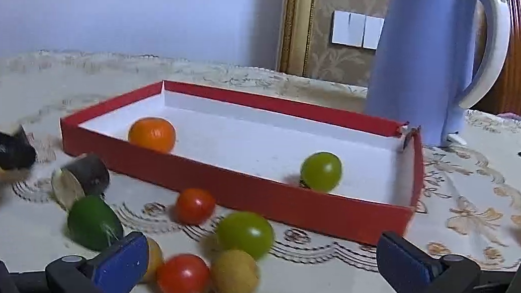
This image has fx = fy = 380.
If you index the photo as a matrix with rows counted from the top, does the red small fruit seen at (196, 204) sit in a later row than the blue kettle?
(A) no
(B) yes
B
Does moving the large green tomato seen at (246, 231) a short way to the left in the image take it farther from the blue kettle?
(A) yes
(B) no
A
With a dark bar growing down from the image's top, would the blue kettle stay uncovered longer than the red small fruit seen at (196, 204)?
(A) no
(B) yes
A
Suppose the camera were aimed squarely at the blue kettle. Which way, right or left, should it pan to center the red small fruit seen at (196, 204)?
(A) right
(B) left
B
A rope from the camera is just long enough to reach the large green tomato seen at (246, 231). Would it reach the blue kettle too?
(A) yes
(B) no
B
